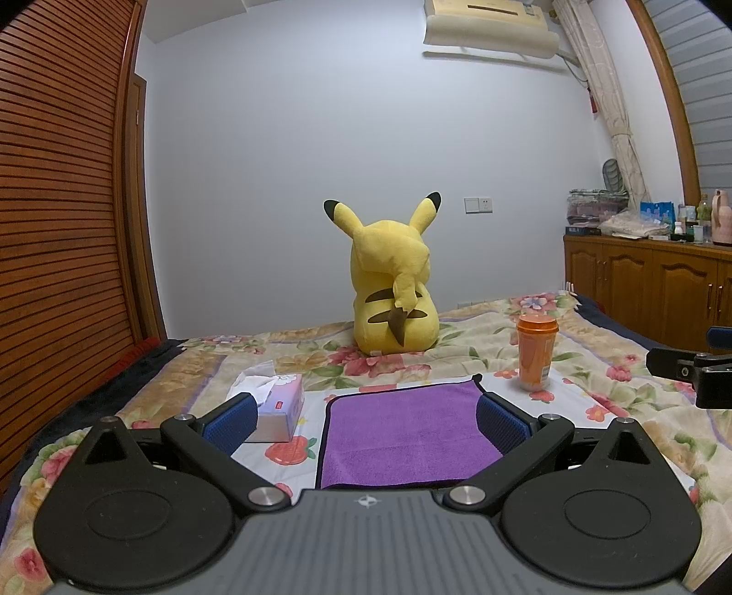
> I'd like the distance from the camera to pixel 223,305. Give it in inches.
73.3 in.
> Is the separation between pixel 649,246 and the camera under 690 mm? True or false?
False.
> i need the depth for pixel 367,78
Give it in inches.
63.3 in.
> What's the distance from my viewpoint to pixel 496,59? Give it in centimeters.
159.7 cm.
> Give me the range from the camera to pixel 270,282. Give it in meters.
1.850 m.
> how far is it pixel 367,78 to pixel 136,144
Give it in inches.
56.2 in.
